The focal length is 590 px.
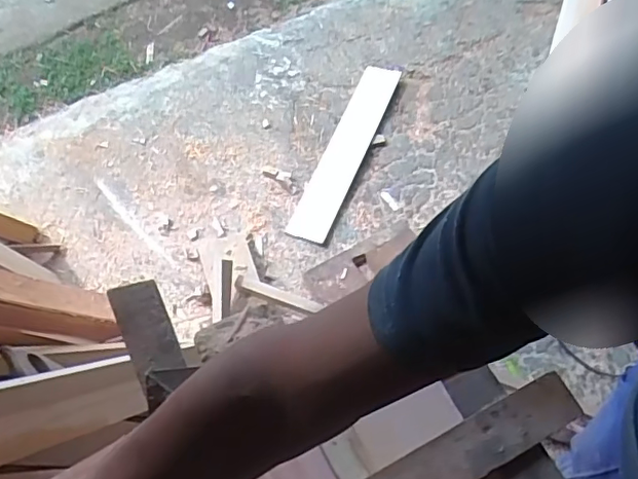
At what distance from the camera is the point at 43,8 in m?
2.084

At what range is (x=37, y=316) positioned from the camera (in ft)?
3.479

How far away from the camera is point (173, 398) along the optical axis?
37.7cm

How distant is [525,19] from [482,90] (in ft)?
1.068

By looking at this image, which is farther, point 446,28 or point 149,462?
point 446,28

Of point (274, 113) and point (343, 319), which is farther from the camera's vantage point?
point (274, 113)

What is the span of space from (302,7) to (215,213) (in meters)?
0.913

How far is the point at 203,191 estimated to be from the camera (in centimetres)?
162.2

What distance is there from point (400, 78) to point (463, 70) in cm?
20.0

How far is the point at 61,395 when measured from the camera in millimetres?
839

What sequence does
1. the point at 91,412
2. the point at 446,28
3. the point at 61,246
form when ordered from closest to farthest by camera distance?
the point at 91,412
the point at 61,246
the point at 446,28

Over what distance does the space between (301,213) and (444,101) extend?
22.43 inches

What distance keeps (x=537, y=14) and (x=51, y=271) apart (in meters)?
1.647

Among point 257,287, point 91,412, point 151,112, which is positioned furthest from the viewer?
point 151,112

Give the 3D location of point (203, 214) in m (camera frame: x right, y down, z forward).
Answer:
(-0.307, -0.067, 1.583)

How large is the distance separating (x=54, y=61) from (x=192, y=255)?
0.935 meters

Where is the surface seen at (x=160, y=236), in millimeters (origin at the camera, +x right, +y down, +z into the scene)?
(-409, -7, 1532)

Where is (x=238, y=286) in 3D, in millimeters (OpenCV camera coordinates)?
(-190, 111, 1405)

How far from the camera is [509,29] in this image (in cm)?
189.7

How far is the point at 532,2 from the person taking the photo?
1938mm

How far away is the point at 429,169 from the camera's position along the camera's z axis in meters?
1.670

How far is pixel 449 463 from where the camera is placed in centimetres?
53.2
